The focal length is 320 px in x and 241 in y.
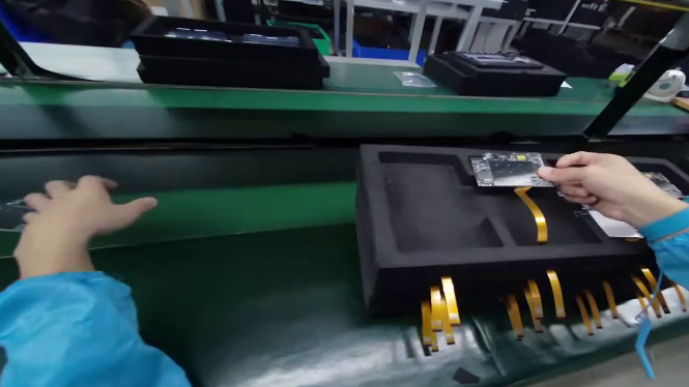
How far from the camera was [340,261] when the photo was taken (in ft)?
1.502

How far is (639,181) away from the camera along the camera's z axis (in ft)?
0.878

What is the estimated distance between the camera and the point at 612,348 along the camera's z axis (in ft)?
1.182

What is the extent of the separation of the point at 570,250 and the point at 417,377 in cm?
25.5

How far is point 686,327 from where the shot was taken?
414mm

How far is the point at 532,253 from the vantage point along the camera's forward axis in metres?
0.265

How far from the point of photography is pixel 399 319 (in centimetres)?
39.6

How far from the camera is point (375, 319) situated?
39.1cm

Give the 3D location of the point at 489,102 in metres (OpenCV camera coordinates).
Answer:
(0.456, -0.377, 0.977)

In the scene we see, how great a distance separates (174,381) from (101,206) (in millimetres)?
243

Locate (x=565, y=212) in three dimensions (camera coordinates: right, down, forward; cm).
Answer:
(27.2, 3.0, 35.0)

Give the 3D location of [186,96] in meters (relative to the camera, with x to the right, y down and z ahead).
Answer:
(-0.354, -0.296, 0.887)

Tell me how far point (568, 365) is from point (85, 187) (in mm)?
650

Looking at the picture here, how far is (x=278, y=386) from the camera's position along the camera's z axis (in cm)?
32.6

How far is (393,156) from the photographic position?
0.403m
